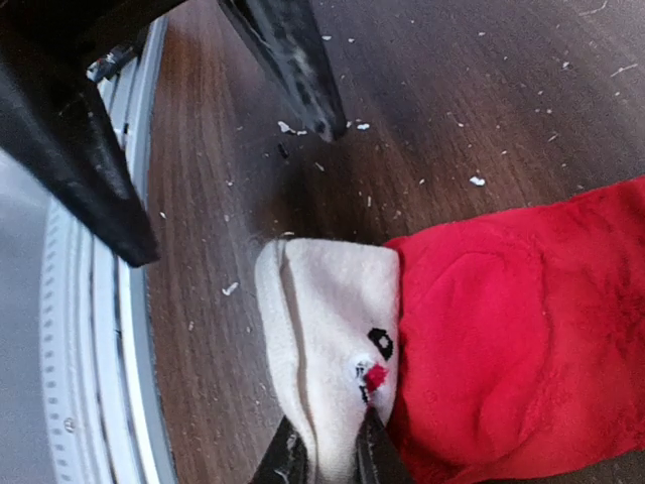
Let me know the depth of the point at (x=401, y=348).
0.090 m.
Quick one: depth of the point at (x=556, y=201)?
0.093 m.
Give the depth of the point at (x=590, y=246) relative to the camera.
0.079 m.
Give me the direct distance from the point at (x=347, y=345) to the point at (x=440, y=267).
0.036 m.
